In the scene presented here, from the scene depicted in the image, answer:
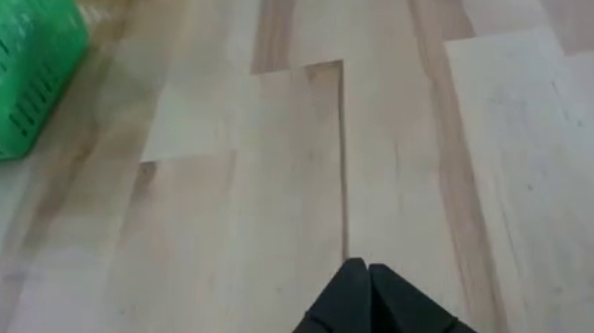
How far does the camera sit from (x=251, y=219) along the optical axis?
162 millimetres

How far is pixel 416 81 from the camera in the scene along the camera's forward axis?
182 mm

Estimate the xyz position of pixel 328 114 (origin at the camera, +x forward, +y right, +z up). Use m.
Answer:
(0.184, 0.013, 0.021)

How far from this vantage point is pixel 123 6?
28.5 centimetres

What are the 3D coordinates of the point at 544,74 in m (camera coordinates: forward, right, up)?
(0.167, 0.094, 0.035)

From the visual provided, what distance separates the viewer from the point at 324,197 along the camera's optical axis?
0.522 feet

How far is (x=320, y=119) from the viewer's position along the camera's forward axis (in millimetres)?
184

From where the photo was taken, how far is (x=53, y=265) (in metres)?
0.173

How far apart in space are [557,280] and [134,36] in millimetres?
237

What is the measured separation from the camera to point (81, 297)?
6.32 inches

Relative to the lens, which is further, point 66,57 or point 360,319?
point 66,57

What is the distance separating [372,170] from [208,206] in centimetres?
6.2

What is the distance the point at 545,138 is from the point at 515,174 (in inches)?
0.74

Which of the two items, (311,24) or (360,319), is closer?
(360,319)

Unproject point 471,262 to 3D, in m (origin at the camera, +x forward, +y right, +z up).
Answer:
(0.130, 0.052, -0.029)

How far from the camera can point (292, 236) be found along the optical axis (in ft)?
0.501

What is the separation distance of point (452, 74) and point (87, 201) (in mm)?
156

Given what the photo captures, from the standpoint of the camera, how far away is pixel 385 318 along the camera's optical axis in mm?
78

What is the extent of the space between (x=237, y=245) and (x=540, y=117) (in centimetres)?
11.6

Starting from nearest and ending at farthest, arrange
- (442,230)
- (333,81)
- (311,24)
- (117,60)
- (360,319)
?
(360,319)
(442,230)
(333,81)
(311,24)
(117,60)

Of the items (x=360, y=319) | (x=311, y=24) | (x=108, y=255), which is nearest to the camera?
(x=360, y=319)

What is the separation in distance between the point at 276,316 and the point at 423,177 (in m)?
0.067

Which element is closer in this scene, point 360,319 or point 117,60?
point 360,319
